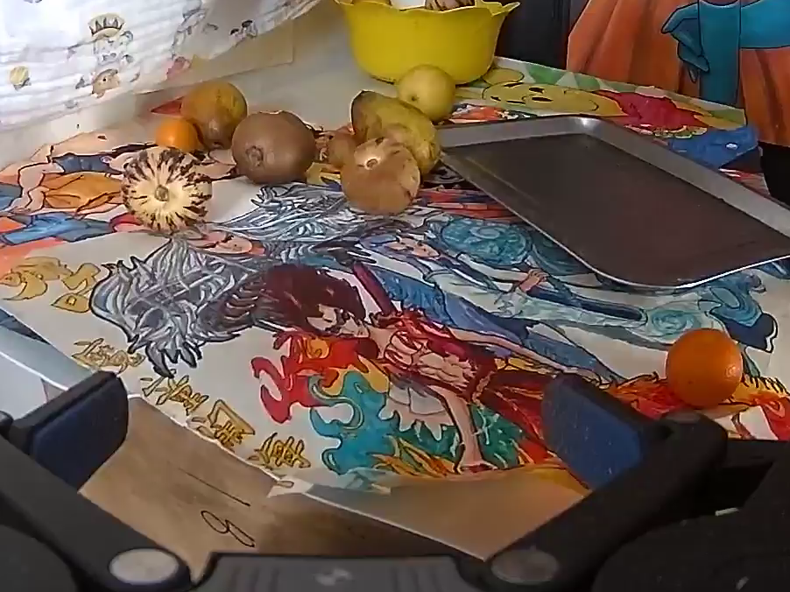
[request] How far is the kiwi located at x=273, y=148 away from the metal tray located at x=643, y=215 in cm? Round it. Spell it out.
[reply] twenty-five centimetres
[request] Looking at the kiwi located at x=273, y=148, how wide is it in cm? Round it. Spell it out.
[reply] six centimetres
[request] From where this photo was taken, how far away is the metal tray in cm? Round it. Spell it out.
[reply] thirty-nine centimetres
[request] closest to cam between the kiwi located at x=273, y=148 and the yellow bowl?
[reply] the kiwi
